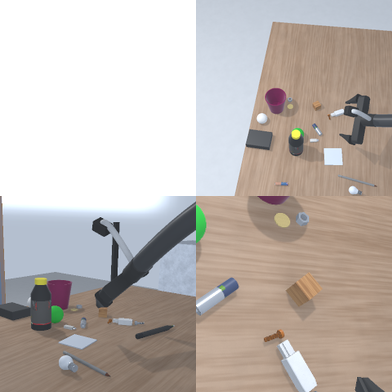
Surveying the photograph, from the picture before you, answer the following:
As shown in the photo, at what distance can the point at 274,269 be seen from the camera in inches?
11.95

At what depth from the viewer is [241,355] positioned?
0.815 feet

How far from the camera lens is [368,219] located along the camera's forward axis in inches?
16.84

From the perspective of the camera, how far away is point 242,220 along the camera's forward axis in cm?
30.7

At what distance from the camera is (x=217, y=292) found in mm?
243

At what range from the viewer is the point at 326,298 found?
0.326m

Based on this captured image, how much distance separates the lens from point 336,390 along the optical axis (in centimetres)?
28.6

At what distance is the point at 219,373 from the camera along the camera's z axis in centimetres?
23.2
